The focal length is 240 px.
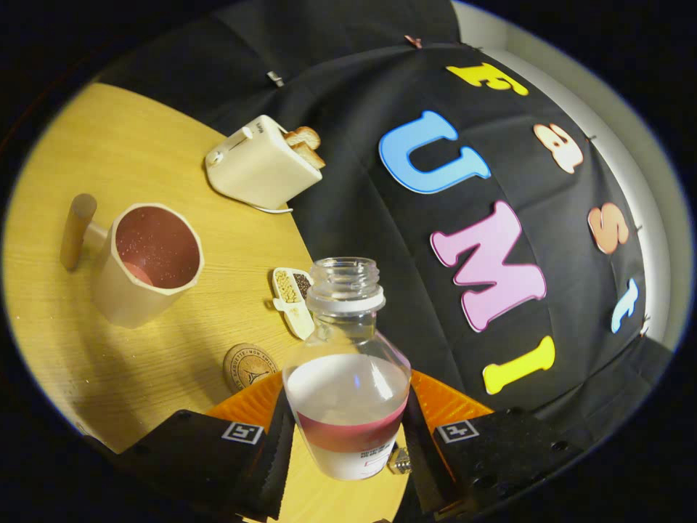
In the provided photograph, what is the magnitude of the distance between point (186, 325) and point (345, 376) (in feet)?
0.734

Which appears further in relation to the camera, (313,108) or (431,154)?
(313,108)

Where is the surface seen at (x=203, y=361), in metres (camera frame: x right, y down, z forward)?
(-0.159, 0.123, 0.203)

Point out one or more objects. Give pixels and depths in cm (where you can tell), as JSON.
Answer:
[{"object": "small dish", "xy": [292, 298], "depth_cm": 41.3}, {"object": "round coaster", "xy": [249, 367], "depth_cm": 25.0}, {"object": "bottle", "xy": [346, 370], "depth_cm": 8.8}, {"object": "cup", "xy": [146, 261]}, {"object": "cream toaster", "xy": [259, 164], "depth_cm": 34.8}]

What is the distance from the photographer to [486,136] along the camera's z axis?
60.1 centimetres

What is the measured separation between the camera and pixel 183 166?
346mm

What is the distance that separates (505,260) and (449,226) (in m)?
0.209

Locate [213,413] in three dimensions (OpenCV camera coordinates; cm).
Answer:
(-6.0, 7.5, 7.0)

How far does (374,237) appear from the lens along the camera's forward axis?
2.247 feet

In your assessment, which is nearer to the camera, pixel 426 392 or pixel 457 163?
pixel 426 392

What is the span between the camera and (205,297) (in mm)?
267

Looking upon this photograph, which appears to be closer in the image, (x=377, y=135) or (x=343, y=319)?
(x=343, y=319)

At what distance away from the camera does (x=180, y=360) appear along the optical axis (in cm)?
17.7

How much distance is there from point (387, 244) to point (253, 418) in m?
0.636

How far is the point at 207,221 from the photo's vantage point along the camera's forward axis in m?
0.352

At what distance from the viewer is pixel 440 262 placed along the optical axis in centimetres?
64.2

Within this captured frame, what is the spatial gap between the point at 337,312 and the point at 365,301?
12 millimetres

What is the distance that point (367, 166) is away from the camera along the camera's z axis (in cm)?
68.9
